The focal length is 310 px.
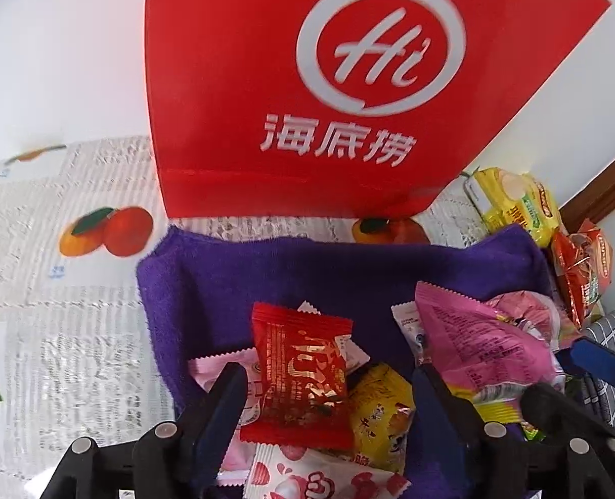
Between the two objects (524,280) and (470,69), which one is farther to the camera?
(524,280)

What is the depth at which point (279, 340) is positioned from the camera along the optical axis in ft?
0.486

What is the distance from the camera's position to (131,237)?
0.211 metres

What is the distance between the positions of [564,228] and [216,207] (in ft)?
1.452

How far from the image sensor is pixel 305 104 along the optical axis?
0.509ft

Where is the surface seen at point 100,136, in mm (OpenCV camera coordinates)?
(-214, -124, 255)

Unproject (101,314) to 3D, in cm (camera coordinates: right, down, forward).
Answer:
(-13.9, 3.8, 17.2)

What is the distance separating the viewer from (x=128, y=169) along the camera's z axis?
246mm

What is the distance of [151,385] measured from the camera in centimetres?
15.7

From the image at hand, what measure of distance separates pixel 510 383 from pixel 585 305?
27.9 cm

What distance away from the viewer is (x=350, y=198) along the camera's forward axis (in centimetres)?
23.7

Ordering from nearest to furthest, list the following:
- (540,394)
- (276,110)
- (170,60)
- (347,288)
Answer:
(540,394)
(170,60)
(276,110)
(347,288)

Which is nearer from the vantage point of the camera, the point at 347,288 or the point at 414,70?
the point at 414,70

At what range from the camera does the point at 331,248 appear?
7.97 inches

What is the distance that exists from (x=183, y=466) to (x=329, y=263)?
0.514 feet

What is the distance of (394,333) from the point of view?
212mm

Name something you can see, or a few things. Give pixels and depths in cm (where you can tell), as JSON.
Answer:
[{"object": "purple towel", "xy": [285, 271], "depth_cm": 19.5}, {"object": "red packet", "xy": [303, 383], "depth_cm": 13.7}, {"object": "strawberry-printed wrapper", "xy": [315, 494], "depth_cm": 11.6}, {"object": "yellow packet", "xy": [381, 413], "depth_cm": 13.0}, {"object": "red paper bag", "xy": [336, 80], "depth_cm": 14.2}, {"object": "pink packet", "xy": [219, 367]}]

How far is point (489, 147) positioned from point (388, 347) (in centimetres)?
31.8
